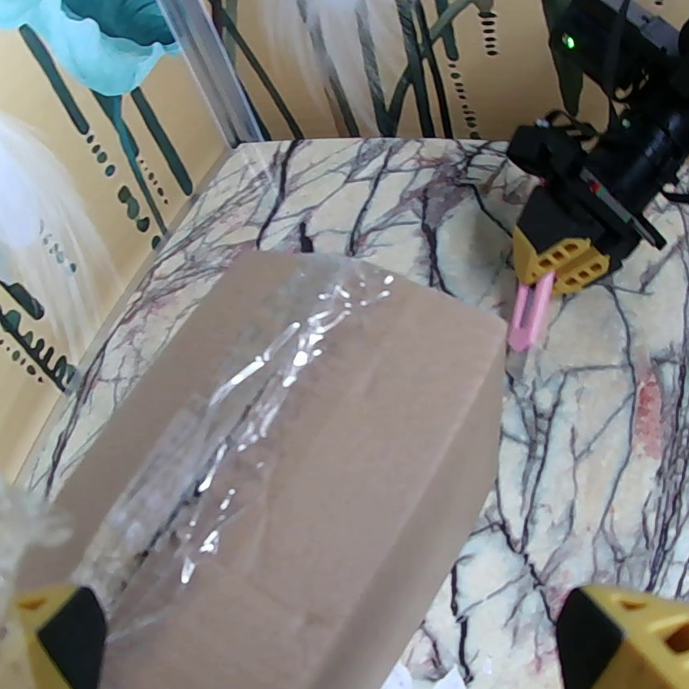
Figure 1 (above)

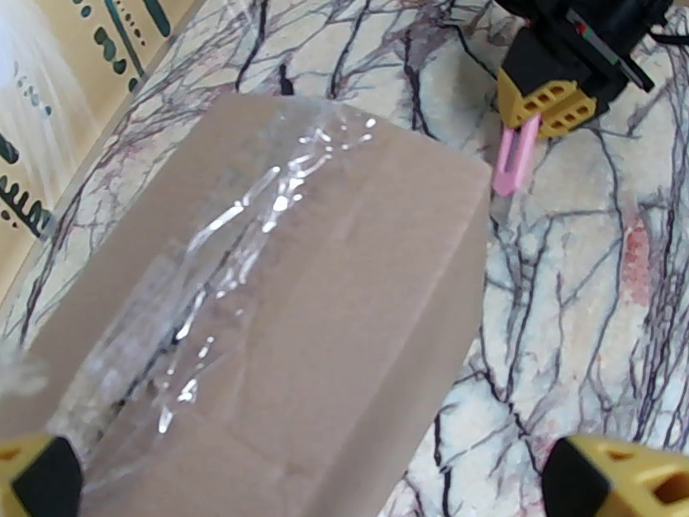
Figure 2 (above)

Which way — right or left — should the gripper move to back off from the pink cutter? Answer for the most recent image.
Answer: left
